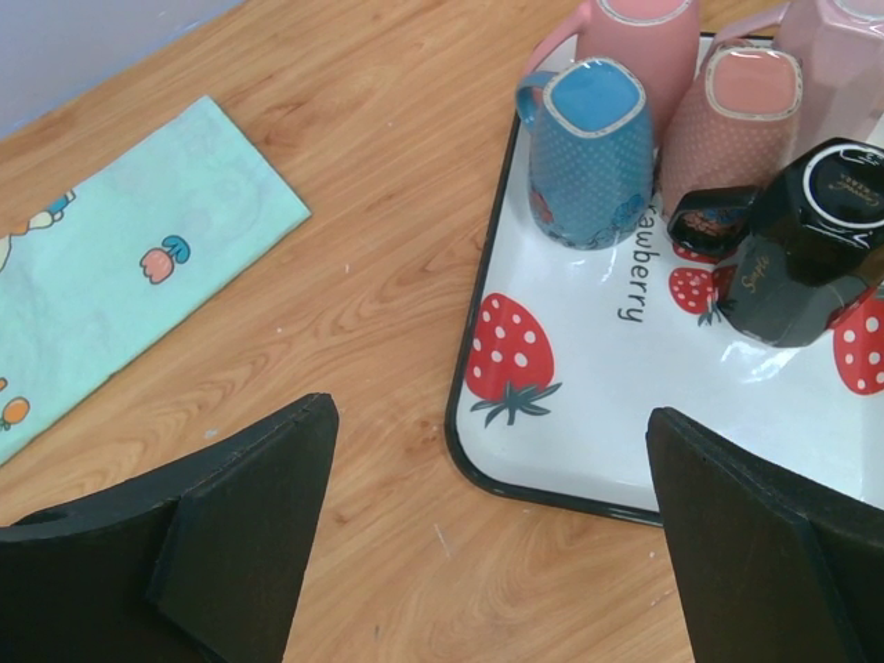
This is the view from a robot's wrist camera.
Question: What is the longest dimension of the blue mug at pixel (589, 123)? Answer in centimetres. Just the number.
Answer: 11.5

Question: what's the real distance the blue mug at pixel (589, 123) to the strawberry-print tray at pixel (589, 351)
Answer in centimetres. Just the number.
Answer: 14.0

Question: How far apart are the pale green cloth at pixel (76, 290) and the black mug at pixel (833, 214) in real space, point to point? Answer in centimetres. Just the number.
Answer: 49.6

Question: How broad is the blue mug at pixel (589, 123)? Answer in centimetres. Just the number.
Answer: 7.2

